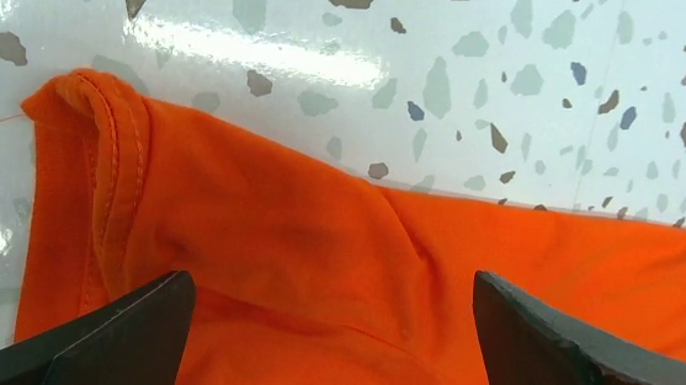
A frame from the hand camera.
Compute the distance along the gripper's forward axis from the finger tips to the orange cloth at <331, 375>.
0.007m
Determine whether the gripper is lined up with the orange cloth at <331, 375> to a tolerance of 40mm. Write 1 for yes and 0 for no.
0
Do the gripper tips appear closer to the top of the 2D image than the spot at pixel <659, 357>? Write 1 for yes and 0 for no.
1
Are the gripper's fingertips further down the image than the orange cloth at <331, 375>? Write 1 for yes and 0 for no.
0
